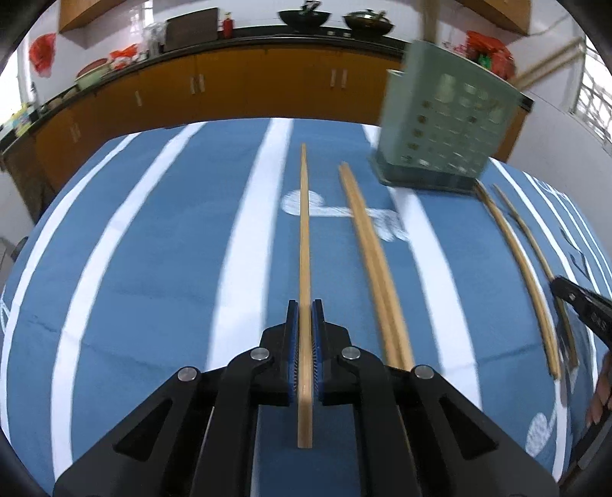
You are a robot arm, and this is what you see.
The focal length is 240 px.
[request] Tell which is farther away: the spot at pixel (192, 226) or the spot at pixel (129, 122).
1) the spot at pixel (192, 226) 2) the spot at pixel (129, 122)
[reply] 2
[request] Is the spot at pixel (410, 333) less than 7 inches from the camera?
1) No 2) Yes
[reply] 2
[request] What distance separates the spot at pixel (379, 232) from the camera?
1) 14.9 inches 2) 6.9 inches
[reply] 2
